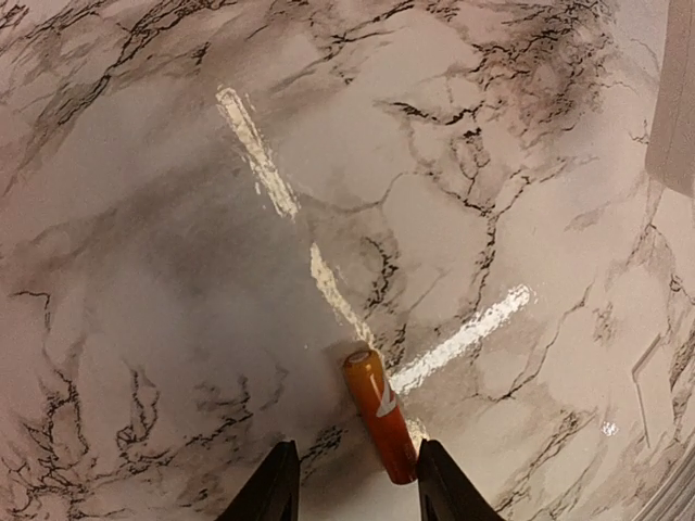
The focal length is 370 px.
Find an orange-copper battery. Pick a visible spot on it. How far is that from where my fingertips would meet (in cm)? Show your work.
Where the fingertips would meet: at (358, 458), depth ≈ 9.3 cm
Orange-copper battery: at (365, 375), depth ≈ 9.5 cm
Forward = object depth − fingertip depth = 9.5 − 9.3 = 0.2 cm
Right of the fingertips ≈ 0.2 cm
Down from the fingertips ≈ -2.5 cm
Total distance = √(forward² + right² + down²) = √(0.2² + 0.2² + (-2.5)²) = 2.5 cm
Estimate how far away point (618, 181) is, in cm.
11.9
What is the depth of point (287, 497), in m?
0.078
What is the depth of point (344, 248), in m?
0.098
